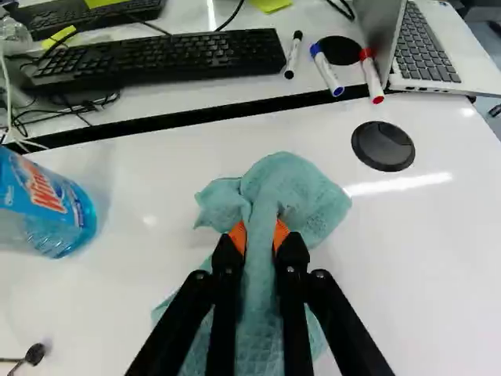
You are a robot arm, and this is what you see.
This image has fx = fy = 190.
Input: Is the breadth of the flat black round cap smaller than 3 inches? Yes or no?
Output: No
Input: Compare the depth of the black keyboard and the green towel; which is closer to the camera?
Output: green towel
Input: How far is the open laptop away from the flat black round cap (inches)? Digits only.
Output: 8.9
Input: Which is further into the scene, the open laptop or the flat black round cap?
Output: open laptop
